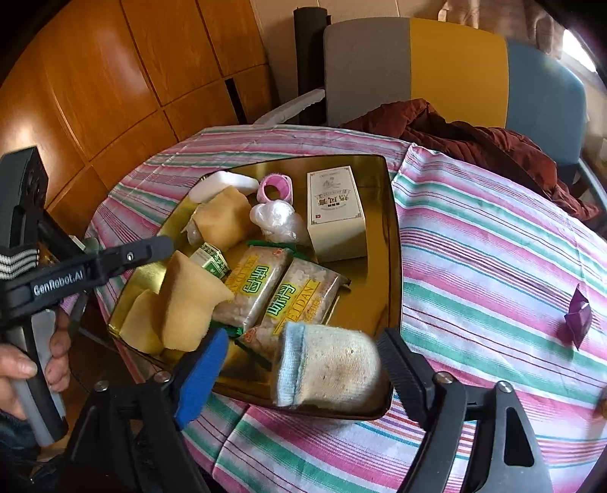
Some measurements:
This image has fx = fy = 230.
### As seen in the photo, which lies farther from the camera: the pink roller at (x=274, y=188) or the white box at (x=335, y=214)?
The pink roller

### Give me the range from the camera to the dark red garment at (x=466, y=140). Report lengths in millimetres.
366 millimetres

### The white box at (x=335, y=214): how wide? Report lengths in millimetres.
51 millimetres

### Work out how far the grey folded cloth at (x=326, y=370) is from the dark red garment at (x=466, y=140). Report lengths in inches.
21.4 inches

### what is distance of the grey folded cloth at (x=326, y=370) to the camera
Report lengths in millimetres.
122 millimetres

